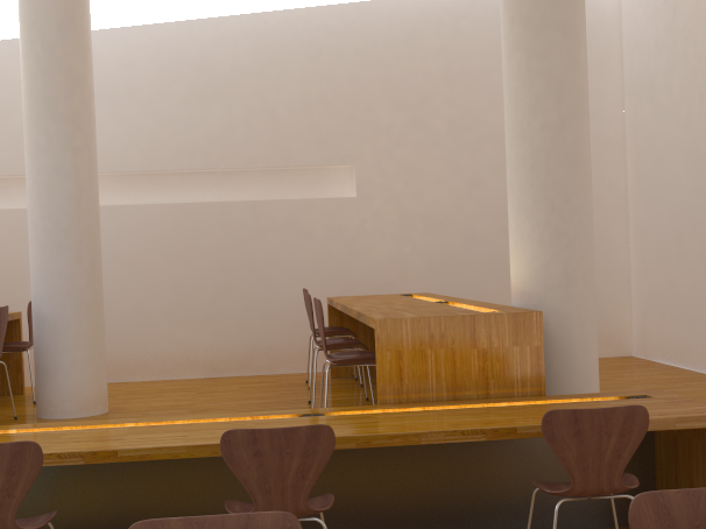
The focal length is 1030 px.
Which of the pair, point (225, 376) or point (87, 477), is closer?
point (87, 477)

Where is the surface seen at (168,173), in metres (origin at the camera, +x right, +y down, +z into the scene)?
(-1.48, -0.73, 8.32)

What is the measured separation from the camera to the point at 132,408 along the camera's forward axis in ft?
21.4

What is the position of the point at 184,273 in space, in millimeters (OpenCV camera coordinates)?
(-1322, 69, 8120)

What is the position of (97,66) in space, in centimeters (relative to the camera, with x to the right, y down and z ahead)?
(-199, -153, 806)

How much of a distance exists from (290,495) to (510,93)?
2577mm

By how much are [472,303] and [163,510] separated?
212 cm

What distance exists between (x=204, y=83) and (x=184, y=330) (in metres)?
1.94

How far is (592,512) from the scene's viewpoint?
4.62 metres

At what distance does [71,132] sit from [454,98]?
3.32m

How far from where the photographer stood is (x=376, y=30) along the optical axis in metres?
8.26

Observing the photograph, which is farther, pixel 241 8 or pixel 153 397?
pixel 241 8

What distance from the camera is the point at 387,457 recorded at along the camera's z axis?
453 centimetres

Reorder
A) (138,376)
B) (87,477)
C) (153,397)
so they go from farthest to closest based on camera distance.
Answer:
1. (138,376)
2. (153,397)
3. (87,477)

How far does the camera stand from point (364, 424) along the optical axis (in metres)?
4.02

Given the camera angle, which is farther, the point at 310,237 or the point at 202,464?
the point at 310,237

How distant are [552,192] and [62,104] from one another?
118 inches

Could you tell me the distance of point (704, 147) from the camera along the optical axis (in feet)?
22.9

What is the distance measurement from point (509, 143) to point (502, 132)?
3173 millimetres

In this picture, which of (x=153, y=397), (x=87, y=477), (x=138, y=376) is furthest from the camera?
(x=138, y=376)

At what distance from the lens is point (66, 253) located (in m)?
6.17

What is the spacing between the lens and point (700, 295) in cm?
713

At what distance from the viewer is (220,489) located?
14.6 feet
